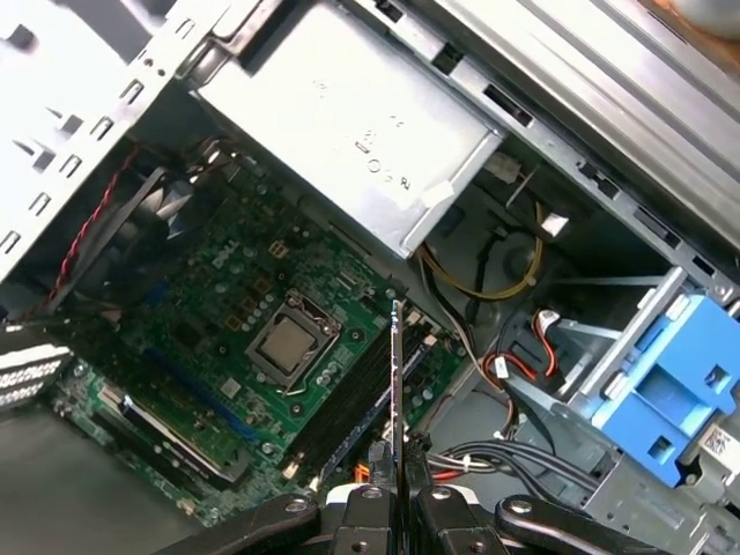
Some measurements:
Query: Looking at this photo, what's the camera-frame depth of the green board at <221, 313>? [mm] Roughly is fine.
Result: The distance from the camera to the green board at <221, 313> is 363 mm.
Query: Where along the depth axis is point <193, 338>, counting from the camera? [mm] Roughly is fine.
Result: Looking through the camera, point <193, 338> is about 361 mm away.
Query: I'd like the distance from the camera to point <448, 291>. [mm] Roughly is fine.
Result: From where the picture was taken, point <448, 291> is about 372 mm away.
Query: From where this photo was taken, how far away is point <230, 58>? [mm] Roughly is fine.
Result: Point <230, 58> lies at roughly 219 mm from the camera.
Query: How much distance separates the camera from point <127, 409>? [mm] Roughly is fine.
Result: In camera coordinates, point <127, 409> has a depth of 293 mm.
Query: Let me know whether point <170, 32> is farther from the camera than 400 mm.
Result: no
